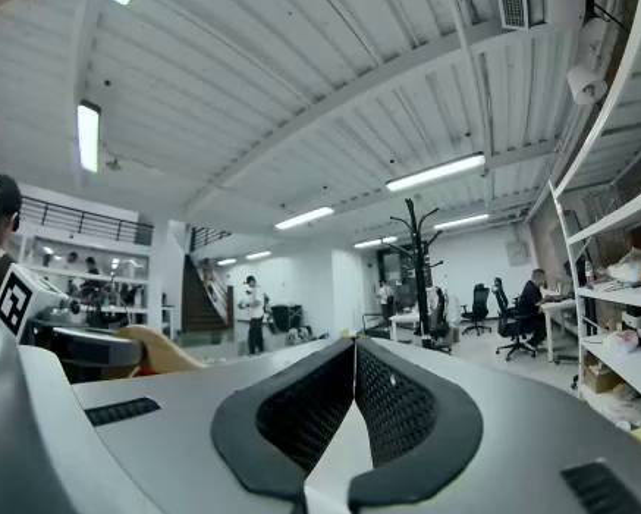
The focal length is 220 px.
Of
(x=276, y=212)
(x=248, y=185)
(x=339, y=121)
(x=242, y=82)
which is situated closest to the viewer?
(x=242, y=82)

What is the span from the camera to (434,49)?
101.0cm

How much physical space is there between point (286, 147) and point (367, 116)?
2.873 ft

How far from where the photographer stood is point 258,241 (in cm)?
550.8

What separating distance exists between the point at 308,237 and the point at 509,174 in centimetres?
453.2

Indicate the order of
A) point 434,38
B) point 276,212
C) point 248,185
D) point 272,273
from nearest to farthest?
point 434,38, point 248,185, point 276,212, point 272,273

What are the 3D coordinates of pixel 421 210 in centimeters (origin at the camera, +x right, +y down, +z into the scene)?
(228.2, -102.8, 457.5)

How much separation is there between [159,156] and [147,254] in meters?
1.873

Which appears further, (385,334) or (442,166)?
(385,334)

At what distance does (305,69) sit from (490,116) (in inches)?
77.97

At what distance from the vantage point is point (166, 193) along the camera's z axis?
11.254 feet

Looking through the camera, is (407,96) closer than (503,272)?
Yes

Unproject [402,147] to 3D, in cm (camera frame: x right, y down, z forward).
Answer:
(99.1, -134.0, 237.8)

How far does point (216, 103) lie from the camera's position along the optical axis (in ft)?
5.586

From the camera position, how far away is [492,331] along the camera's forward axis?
4.023m

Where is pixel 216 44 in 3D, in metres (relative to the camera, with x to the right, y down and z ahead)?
(-0.814, -1.483, 1.125)

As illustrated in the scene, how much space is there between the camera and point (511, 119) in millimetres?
1623

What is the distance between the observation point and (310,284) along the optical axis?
17.697 ft

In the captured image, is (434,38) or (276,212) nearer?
(434,38)

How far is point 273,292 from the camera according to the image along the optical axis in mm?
5842

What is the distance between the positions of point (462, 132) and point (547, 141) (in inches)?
55.57

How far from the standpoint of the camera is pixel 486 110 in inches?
61.50

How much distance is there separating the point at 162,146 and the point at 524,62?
12.626 ft
